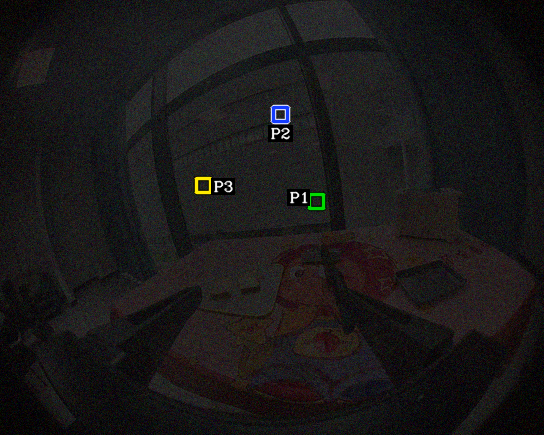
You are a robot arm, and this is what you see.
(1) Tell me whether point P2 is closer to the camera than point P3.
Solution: Yes
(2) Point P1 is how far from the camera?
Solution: About 1017 millimetres
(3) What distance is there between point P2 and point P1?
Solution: About 678 millimetres
